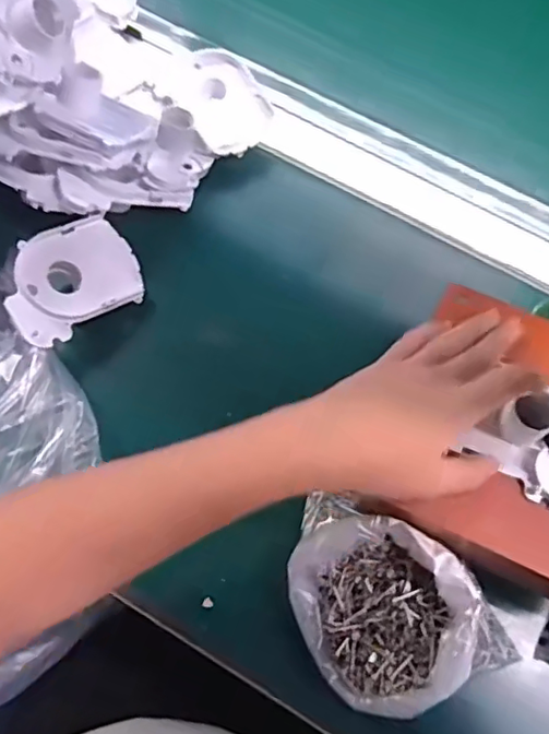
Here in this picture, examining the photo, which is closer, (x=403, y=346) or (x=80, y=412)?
(x=403, y=346)

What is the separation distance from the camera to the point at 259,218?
0.492m

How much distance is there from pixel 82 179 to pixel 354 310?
0.217 metres

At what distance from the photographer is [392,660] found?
1.156 ft

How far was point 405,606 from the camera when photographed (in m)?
0.364

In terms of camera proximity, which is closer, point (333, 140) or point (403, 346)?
point (403, 346)

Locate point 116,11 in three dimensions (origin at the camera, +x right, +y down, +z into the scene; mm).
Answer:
(-134, -299, 557)

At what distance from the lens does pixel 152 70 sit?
52.6 cm

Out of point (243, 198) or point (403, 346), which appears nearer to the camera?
point (403, 346)

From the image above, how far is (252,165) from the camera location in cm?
50.9

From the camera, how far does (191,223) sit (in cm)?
48.3

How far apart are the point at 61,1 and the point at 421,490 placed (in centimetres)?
40.0

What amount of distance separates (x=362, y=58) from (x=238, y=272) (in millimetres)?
562

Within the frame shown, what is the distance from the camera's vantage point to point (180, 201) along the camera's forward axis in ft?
1.577

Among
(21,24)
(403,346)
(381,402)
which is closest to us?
(381,402)

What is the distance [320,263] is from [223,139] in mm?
128

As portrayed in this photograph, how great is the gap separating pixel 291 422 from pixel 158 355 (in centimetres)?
16.0

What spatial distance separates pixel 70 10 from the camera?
45.3 centimetres

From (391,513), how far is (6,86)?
1.183 feet

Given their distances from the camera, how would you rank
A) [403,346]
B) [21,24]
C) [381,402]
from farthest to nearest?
[21,24] > [403,346] > [381,402]

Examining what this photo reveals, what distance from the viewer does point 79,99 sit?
1.505 feet

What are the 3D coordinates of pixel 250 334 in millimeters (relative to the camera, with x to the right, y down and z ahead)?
(-17, -23, 460)

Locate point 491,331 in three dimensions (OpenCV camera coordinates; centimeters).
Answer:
(12.8, -2.0, 37.2)
